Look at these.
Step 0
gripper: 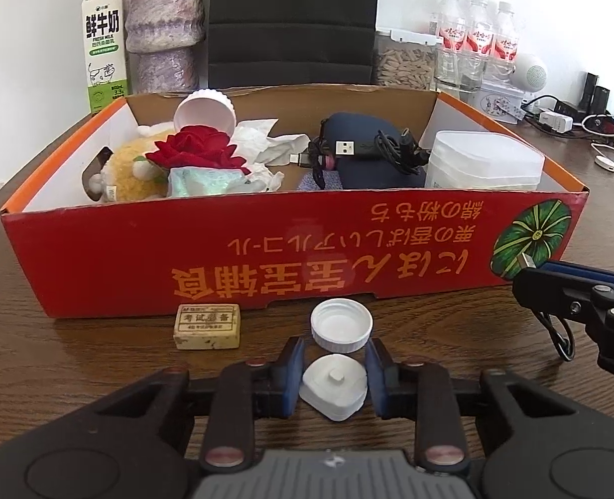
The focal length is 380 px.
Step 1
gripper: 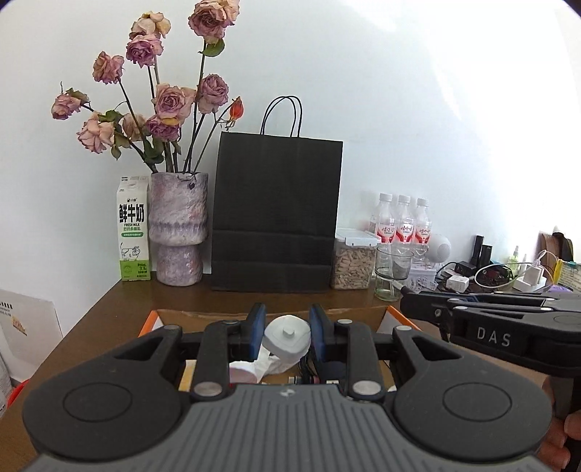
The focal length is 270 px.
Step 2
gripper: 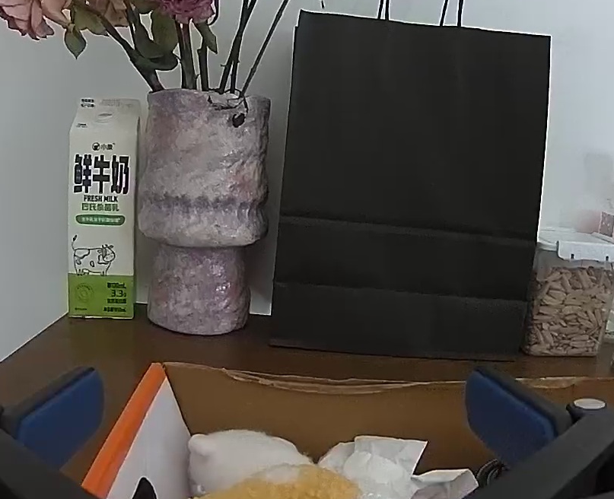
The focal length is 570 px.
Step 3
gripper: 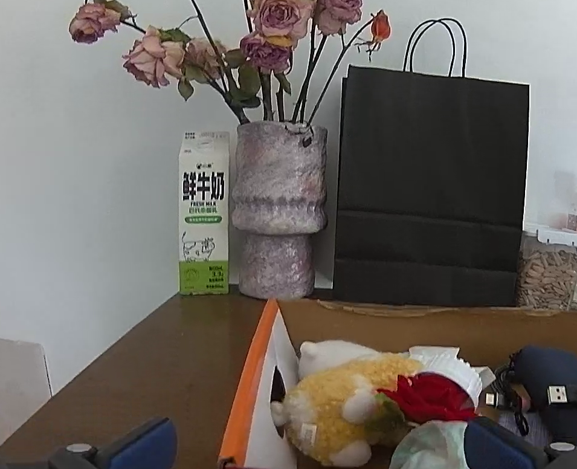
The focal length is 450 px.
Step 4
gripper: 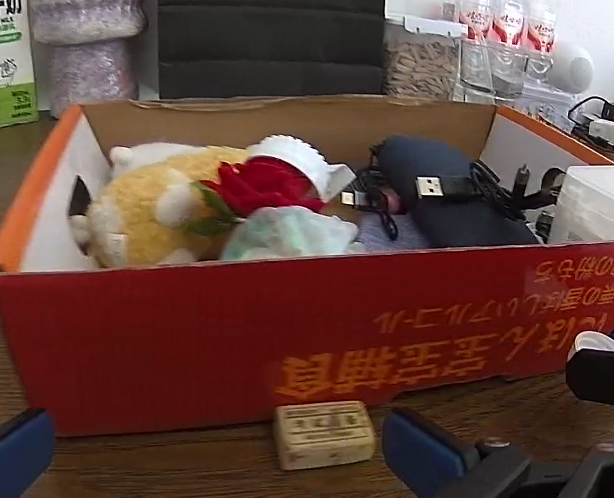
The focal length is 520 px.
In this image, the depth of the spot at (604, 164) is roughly 30 centimetres.
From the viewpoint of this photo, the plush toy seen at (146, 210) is 22 centimetres away.
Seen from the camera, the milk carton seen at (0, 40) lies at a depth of 48 centimetres.
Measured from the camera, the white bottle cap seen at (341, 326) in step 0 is 17 centimetres away.
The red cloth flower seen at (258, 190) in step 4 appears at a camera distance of 21 centimetres.
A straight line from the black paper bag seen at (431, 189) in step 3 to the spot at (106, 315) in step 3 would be 59 centimetres long.
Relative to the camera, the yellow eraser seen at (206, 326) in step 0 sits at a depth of 17 centimetres.
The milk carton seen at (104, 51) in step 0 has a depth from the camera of 48 centimetres.
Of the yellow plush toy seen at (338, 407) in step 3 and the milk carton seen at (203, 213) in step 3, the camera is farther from the milk carton.
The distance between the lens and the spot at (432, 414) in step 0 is 7 centimetres.
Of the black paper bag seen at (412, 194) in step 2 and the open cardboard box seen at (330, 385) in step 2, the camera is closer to the open cardboard box.
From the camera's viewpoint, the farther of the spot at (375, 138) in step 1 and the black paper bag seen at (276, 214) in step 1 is the spot at (375, 138) in step 1.
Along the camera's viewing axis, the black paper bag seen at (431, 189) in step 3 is 57 centimetres out.
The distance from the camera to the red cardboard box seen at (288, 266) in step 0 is 18 centimetres.
